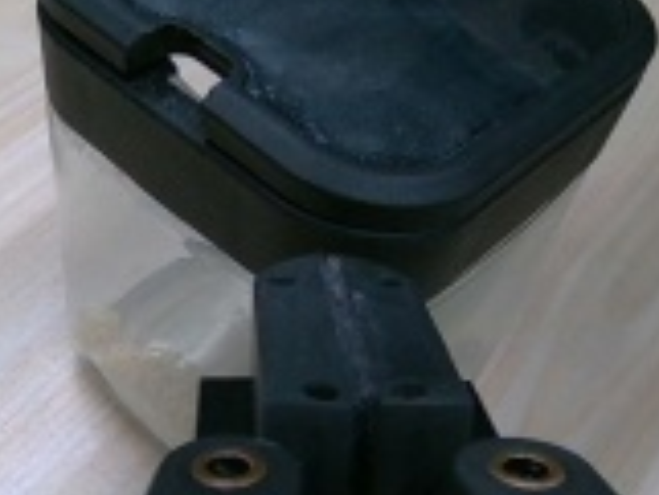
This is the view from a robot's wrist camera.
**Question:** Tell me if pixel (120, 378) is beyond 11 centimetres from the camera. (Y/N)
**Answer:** Y.

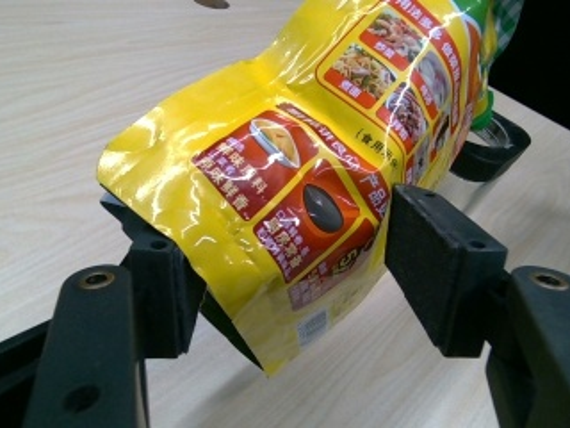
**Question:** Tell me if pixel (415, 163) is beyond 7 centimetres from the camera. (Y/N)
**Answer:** Y.

